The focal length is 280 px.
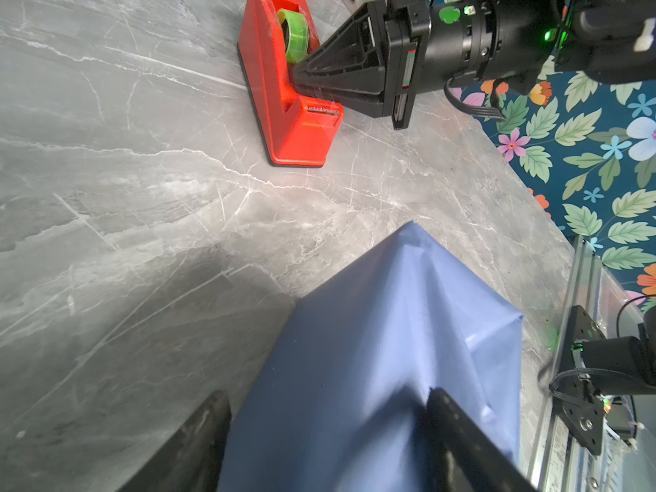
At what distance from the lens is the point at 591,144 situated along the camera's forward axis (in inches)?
20.34

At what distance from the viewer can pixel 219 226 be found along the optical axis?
22.4 cm

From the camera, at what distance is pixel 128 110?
22.5cm

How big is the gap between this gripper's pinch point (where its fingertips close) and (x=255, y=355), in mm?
120

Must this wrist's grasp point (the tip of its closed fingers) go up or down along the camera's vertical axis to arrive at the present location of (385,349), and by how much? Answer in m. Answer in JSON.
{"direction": "up", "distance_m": 0.018}

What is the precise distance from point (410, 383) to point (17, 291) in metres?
0.212

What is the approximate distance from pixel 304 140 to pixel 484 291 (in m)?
0.192

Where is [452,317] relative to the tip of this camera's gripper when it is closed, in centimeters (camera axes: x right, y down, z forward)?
(5.0, -2.5, 1.6)

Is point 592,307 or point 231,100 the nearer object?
point 231,100

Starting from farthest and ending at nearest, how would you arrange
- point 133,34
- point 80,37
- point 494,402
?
1. point 133,34
2. point 80,37
3. point 494,402

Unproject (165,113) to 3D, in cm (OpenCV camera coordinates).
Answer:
(-14.1, -10.7, 23.9)

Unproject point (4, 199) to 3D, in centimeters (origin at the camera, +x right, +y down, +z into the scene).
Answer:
(-19.6, -2.6, 16.7)

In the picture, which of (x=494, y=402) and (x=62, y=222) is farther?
(x=62, y=222)

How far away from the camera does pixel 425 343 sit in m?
0.103

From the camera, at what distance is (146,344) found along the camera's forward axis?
6.79 inches

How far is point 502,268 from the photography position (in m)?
0.398

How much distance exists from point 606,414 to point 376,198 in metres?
0.397

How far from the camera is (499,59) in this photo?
211mm

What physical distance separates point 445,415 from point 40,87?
31.1 cm

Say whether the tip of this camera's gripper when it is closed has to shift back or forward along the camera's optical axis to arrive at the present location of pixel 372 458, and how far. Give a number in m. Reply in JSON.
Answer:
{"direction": "back", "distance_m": 0.017}

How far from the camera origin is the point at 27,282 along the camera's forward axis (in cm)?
15.8

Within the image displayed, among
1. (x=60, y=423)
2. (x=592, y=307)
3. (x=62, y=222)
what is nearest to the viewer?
(x=60, y=423)

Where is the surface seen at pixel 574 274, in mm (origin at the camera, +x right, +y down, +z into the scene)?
(449, 49, 497)

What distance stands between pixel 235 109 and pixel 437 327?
0.879 ft

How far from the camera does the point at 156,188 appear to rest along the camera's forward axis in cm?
21.2

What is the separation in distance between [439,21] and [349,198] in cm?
15.7

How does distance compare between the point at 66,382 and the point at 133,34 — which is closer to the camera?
the point at 66,382
